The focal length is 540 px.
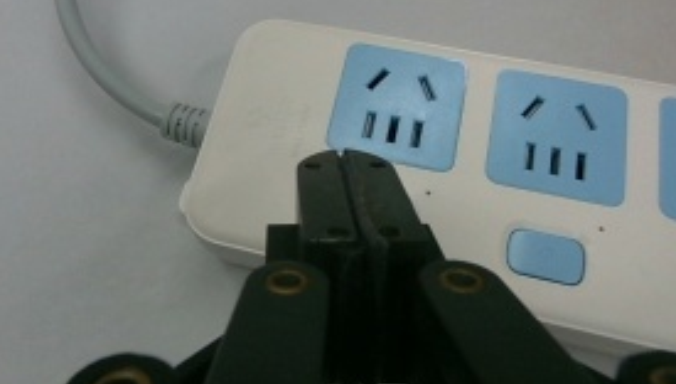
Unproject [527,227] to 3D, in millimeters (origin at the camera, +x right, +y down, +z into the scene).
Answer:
(47, 9, 137)

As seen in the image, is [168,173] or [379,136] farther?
[168,173]

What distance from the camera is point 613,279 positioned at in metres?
0.134

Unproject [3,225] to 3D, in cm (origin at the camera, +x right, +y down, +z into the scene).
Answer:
(-10.9, 1.1, 16.6)

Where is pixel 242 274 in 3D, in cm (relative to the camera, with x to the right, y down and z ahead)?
(-2.9, 2.5, 16.2)

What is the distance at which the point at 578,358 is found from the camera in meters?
0.149

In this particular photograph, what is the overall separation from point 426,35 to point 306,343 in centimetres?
15.2

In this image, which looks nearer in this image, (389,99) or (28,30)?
(389,99)

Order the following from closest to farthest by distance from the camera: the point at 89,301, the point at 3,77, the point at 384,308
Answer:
1. the point at 384,308
2. the point at 89,301
3. the point at 3,77

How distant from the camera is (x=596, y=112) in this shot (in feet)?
0.482

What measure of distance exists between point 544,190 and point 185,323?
0.107m

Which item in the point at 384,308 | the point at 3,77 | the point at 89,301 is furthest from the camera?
the point at 3,77

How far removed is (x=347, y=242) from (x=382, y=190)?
0.017 m

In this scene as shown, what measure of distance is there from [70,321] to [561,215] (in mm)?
142

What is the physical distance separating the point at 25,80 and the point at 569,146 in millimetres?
180

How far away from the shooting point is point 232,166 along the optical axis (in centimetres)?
14.2

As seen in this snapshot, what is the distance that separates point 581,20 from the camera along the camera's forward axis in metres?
0.192

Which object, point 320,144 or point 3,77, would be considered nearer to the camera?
point 320,144

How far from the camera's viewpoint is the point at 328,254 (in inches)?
3.18

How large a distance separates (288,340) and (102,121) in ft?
0.474

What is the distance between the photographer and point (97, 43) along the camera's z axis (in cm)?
18.7

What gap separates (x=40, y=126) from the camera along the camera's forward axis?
0.580ft

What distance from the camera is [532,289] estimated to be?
0.133m
